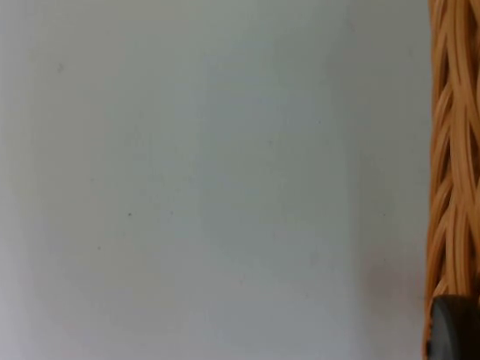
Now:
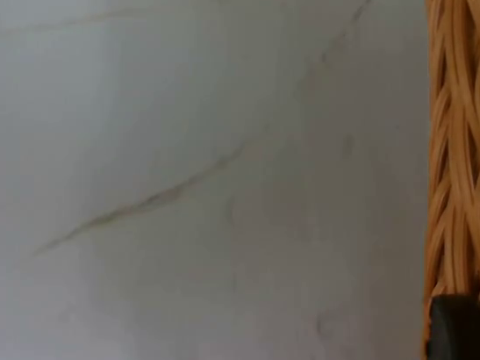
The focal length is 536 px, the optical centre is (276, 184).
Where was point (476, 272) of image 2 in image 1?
moved
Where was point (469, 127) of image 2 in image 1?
moved
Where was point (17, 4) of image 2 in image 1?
out of view
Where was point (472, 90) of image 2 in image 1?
moved
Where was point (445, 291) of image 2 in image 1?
on the gripper
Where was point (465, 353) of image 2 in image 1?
on the gripper
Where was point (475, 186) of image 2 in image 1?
moved
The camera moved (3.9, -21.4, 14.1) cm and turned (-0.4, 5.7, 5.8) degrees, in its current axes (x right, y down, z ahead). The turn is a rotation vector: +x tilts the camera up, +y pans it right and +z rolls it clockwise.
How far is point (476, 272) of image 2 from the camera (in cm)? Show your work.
Match in image 1: it moved, so can't triangulate
Depth by eye: about 13.7 cm
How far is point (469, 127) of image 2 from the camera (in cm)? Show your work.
Match in image 1: it moved, so can't triangulate
Depth by eye: about 14.1 cm
